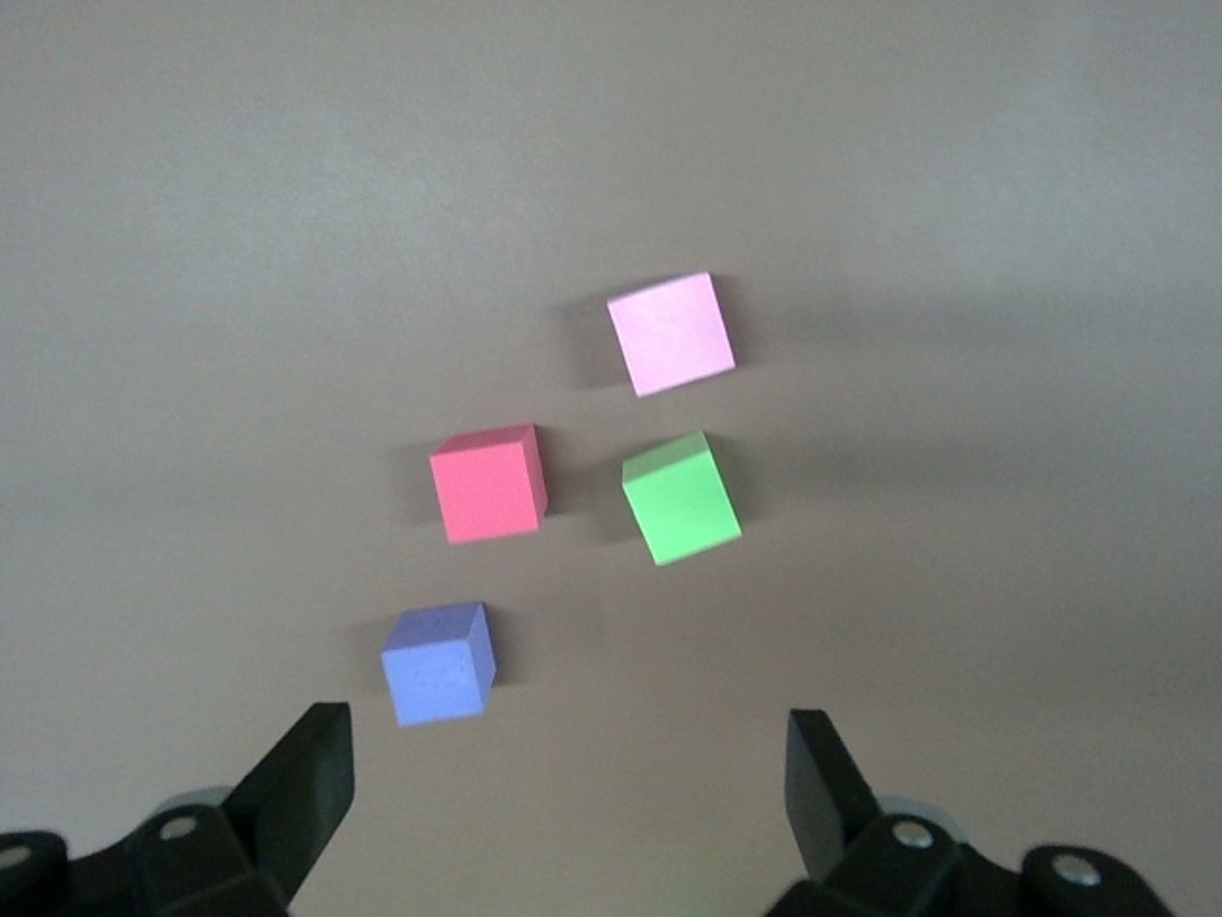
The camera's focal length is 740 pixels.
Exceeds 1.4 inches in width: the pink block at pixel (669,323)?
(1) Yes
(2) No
(1)
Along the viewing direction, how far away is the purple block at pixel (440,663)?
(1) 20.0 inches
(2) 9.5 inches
(1)
